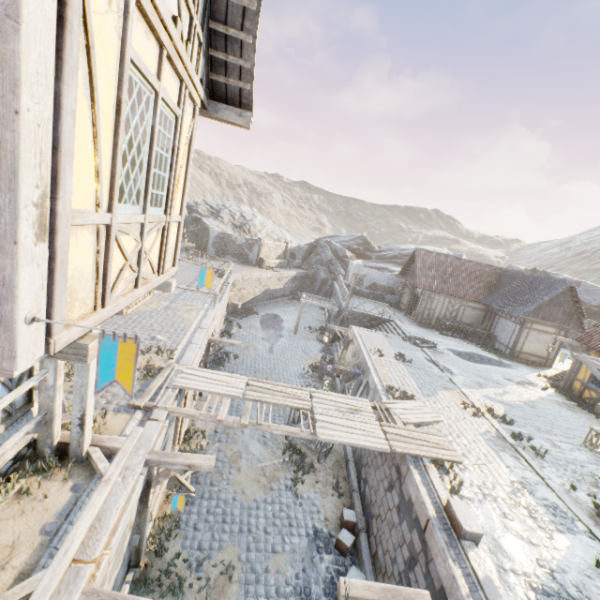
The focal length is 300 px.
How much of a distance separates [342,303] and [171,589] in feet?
69.6

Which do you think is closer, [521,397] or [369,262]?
[521,397]

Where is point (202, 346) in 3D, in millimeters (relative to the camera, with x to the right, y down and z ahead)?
(-3906, 1850, 11961)

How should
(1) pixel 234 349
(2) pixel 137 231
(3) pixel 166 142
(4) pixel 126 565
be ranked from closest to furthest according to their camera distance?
(2) pixel 137 231, (3) pixel 166 142, (4) pixel 126 565, (1) pixel 234 349

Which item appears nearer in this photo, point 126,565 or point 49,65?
point 49,65

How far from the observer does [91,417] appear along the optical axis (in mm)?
5898

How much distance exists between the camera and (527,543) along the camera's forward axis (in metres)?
6.50

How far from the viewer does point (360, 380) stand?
14.8 m

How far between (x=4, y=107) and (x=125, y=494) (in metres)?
6.05

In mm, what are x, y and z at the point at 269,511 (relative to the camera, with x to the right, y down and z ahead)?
(-957, 6639, 9422)

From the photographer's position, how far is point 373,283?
101 feet

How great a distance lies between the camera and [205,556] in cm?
761

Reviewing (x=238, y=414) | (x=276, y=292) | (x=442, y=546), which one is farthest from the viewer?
(x=276, y=292)

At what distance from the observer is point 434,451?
841cm

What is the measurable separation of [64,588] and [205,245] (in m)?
31.7

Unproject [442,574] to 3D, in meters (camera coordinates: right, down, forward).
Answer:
(2.71, 5.20, 5.68)

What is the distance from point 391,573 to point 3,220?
9.89 m

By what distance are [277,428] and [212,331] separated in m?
8.14

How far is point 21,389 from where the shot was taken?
4793 mm

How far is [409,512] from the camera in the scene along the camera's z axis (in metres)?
7.61

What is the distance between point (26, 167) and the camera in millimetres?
1784

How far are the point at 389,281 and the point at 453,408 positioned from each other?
785 inches
